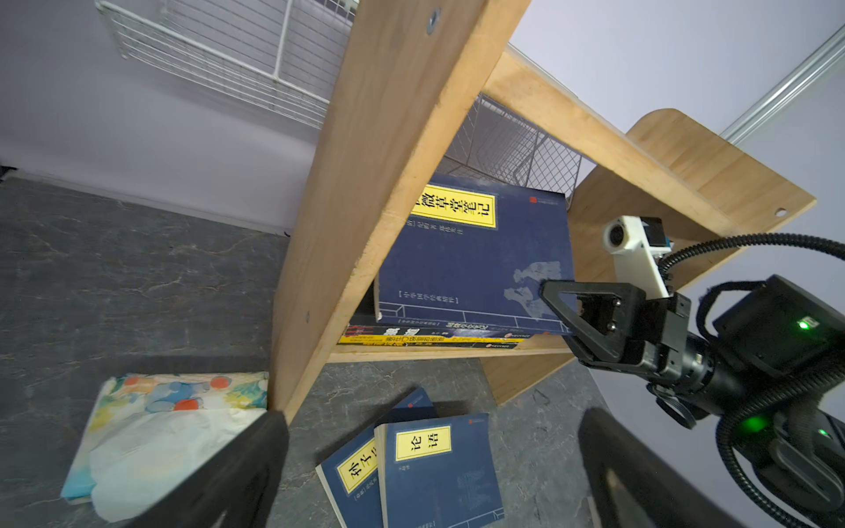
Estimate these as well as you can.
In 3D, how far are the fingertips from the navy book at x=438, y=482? Estimated at 37.7 centimeters.
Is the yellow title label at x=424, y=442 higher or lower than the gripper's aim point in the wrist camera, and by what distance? Move 30.4 centimeters down.
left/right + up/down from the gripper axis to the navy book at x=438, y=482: It's 1.8 centimeters right and 33.7 centimeters down.
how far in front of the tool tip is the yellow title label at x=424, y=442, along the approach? 19.8 centimeters ahead.
